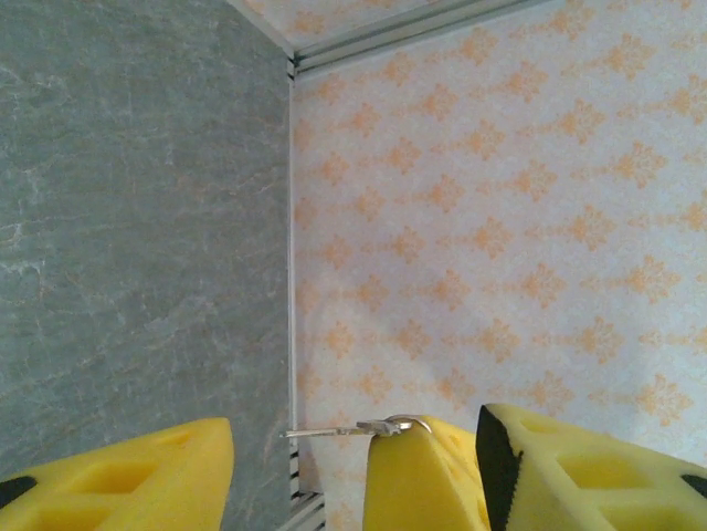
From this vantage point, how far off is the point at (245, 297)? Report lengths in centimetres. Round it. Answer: approx. 56 centimetres
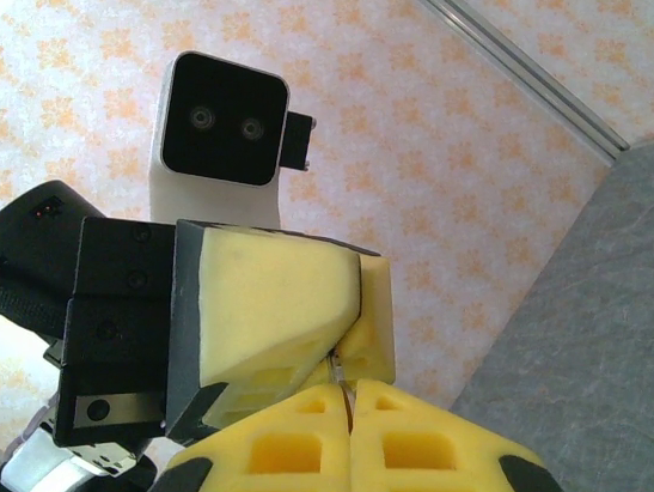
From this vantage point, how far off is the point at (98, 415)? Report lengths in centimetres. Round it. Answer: approx. 14 centimetres
